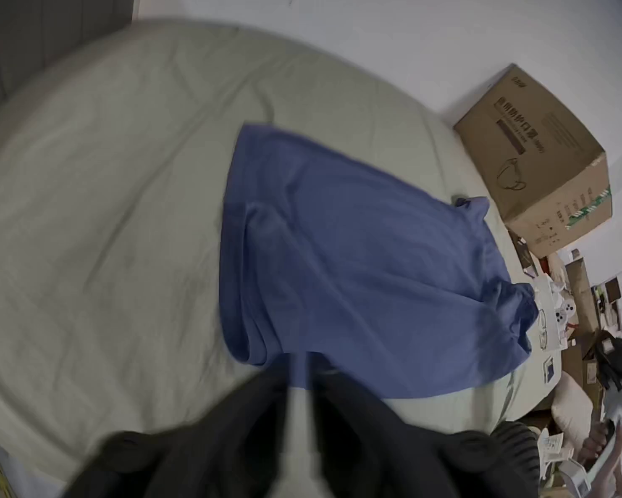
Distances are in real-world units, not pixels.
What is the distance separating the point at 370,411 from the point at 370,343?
19.8 cm

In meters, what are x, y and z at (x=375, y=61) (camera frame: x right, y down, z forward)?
(0.267, -0.753, 0.753)

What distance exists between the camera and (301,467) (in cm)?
15.9

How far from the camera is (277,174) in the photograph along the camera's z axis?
29.8cm

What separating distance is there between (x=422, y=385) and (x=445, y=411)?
0.074 metres

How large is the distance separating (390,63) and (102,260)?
1097 millimetres

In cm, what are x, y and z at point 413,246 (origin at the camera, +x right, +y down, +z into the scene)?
(16.0, -0.5, 35.2)

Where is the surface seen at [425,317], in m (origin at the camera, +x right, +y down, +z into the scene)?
(0.157, 0.092, 0.296)

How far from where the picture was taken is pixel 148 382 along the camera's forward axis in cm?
14.6

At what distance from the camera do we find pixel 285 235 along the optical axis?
10.15 inches

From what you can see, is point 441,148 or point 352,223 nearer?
point 352,223

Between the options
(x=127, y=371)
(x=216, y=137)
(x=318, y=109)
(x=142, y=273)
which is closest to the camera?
(x=127, y=371)

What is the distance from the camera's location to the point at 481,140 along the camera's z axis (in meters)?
0.804

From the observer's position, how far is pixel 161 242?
0.669 feet

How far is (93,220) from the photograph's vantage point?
0.178 m

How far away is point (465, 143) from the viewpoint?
2.908ft

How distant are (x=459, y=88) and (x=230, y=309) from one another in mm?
1231

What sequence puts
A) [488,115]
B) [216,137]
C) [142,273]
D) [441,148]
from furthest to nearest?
[488,115] > [441,148] > [216,137] > [142,273]

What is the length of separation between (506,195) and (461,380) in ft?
2.430

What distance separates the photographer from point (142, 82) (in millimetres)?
290

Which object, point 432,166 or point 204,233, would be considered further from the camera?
point 432,166

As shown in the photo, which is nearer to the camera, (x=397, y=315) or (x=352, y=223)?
(x=397, y=315)

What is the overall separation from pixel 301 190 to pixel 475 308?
13.91 inches
